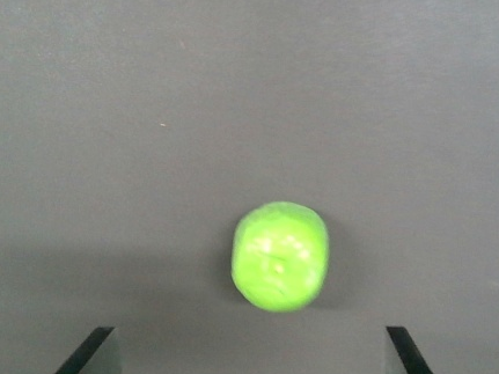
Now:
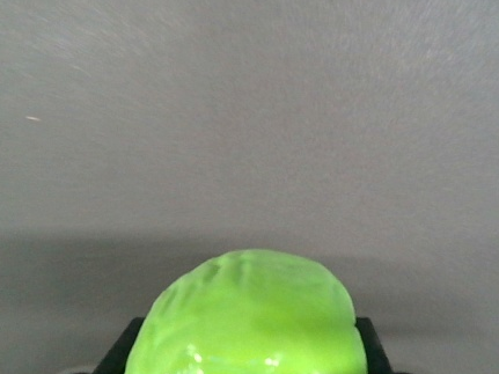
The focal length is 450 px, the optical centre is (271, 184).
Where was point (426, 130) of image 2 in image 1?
[376, 144]
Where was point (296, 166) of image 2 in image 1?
[304, 160]
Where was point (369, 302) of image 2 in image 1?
[340, 238]
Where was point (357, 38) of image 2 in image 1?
[341, 92]
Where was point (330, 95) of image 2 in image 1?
[324, 122]
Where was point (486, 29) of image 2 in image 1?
[411, 91]
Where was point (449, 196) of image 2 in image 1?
[387, 181]
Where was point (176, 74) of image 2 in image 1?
[241, 106]
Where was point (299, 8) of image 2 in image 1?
[310, 74]
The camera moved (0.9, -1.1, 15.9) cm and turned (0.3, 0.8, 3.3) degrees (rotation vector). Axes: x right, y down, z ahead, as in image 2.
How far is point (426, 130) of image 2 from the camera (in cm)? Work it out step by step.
Match in image 1: (376, 144)
Lens distortion: small
With the camera's turn undone = (376, 144) rotated by (-0.3, -0.8, -3.3) degrees = (367, 141)
Parallax in x = 367 - 426 = -59 px
Pixels from centre = 367 - 271 = 96 px
Depth = (focal length · move right - pixels from centre · move ahead) / parallax = (450 · 0.9 - 96 · 15.9) / (-59) = (405 - 1526.4) / (-59) = -1121.4 / (-59) = 19.0 cm
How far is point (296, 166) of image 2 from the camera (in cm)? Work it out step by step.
Match in image 1: (304, 160)
Lens distortion: small
With the camera's turn undone = (304, 160) rotated by (-0.3, -0.8, -3.3) degrees = (296, 161)
Parallax in y = 161 - 166 = -5 px, too small to triangulate
Estimated depth ≈ 19.3 cm
